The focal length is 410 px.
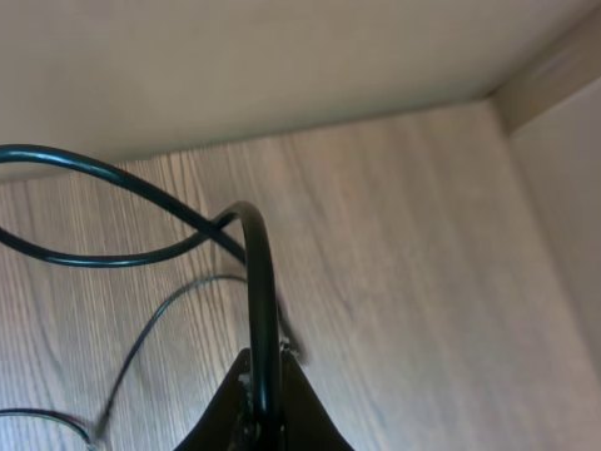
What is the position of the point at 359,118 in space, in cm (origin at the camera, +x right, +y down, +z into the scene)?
(7.2, -13.1, 50.5)

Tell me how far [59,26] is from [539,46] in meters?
0.466

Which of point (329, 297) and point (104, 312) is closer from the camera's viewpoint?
point (104, 312)

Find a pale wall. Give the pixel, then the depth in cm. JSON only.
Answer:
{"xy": [246, 63], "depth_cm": 33.7}

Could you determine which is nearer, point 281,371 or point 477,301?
point 281,371

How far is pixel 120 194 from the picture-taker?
411 millimetres

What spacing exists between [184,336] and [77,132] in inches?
8.54

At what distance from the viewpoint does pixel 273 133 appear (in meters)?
0.471

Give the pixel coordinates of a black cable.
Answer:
[58, 160]

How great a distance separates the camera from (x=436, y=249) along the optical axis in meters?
0.478

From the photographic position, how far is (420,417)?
16.68 inches

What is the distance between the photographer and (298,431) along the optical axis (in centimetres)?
5.9

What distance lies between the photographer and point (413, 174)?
49.7cm

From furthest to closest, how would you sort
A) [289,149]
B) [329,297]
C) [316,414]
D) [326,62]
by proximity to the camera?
[289,149] > [329,297] > [326,62] > [316,414]

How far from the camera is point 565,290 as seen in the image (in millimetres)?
480

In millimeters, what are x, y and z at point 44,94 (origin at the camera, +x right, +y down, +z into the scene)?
(-196, -101, 296)

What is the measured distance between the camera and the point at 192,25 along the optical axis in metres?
0.279

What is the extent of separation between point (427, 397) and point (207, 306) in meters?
0.247

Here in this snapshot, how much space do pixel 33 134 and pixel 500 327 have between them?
1.693 feet
